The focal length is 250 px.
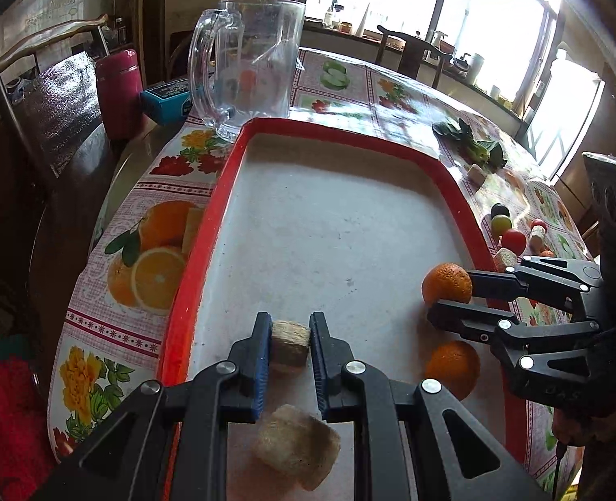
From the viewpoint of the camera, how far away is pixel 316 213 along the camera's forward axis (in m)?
0.184

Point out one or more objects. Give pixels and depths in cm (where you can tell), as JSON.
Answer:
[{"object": "small tan block", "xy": [289, 345], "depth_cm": 10.2}, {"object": "clear pitcher", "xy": [253, 62]}, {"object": "red-rimmed tray", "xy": [381, 144], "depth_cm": 22.8}, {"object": "bigger pale block", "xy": [297, 446], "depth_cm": 7.1}]

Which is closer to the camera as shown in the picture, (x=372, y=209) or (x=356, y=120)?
(x=372, y=209)

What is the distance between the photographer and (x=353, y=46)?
1.094 metres

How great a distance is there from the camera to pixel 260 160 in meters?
0.204

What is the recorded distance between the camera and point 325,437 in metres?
0.075

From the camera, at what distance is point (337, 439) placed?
78mm

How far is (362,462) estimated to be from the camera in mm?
43

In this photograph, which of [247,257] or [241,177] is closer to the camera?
[247,257]

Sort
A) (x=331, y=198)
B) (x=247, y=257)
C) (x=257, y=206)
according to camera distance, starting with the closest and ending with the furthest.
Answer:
1. (x=247, y=257)
2. (x=257, y=206)
3. (x=331, y=198)

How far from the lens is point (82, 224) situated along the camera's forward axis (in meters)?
0.165

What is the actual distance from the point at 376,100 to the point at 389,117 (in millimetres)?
43

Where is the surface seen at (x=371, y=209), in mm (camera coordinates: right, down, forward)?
(52, -33, 200)

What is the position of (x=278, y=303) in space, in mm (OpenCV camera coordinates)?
(-16, 30, 137)

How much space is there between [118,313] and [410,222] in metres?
0.227

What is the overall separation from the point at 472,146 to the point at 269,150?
34.5 centimetres

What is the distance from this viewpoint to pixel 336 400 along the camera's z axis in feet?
0.226

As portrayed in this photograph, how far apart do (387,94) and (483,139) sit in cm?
24.2
